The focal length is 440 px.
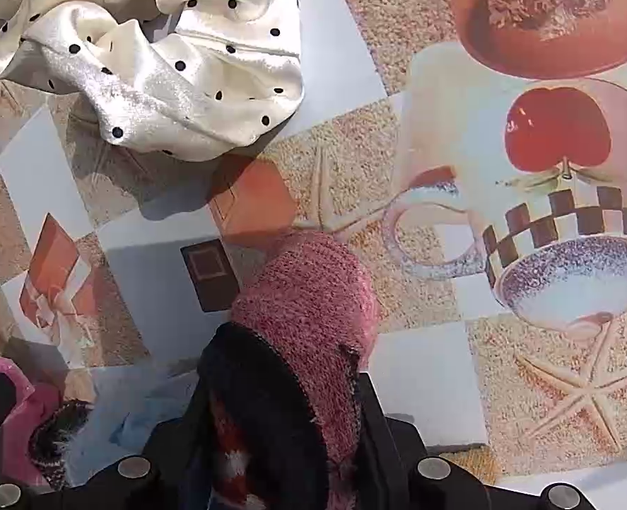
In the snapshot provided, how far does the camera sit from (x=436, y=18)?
9.1cm

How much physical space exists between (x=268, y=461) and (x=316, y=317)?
0.04 metres

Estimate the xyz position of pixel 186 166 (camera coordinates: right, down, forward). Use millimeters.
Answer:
(-41, -29, 136)

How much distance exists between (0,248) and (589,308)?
289 millimetres

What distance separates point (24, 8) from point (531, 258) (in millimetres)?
133

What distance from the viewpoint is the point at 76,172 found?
16.1cm

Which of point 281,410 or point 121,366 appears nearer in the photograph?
point 281,410

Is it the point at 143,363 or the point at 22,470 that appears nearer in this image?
the point at 143,363

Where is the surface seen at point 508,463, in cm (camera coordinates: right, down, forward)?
(6.7, 6.9, 12.4)

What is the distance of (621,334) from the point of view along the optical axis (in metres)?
0.10

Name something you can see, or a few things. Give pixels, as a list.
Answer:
- white polka-dot scrunchie (154, 15)

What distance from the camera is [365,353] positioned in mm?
109

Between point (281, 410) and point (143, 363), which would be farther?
point (143, 363)

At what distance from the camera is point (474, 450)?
128 millimetres

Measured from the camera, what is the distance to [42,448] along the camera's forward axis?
0.19m

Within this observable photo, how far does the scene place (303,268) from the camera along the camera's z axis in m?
0.11

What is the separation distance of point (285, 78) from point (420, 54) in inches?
1.35

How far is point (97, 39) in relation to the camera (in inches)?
3.11
